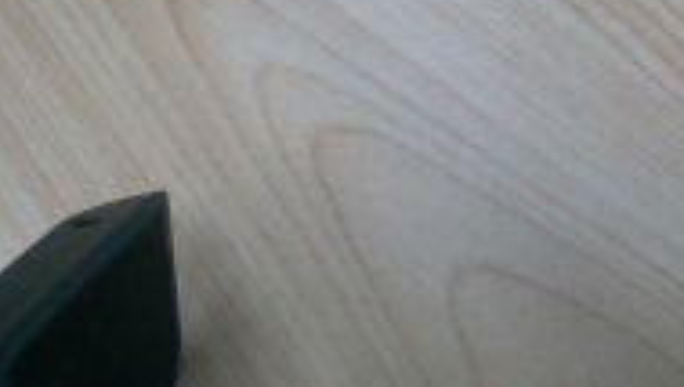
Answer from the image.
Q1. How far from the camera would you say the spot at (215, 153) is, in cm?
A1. 12 cm

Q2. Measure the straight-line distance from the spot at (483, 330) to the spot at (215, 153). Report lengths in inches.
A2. 2 in

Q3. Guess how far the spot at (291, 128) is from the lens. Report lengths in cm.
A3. 12 cm

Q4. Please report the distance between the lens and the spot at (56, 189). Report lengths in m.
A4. 0.12 m

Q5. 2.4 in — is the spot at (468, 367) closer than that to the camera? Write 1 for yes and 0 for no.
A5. 0

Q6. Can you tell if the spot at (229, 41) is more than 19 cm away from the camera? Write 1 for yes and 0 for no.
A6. 0

